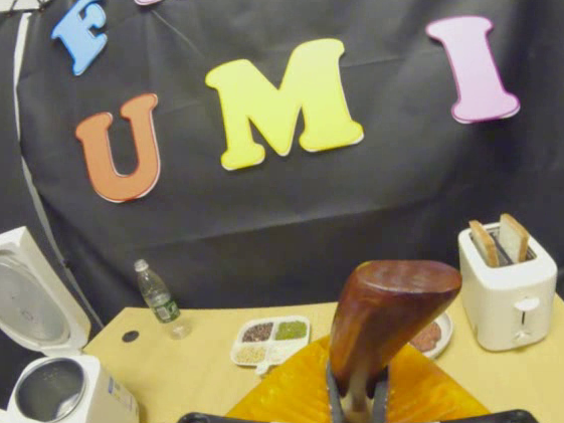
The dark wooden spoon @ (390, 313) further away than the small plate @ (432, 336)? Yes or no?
No.
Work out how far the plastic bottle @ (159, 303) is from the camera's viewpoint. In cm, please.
67.3 cm.
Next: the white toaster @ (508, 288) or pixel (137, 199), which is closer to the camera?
That would be the white toaster @ (508, 288).
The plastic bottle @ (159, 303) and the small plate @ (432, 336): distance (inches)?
22.5 in or so.
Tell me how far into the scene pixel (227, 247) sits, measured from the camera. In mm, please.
Maybe 849 mm.
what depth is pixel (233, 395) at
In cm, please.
Looks like 47.8 cm.
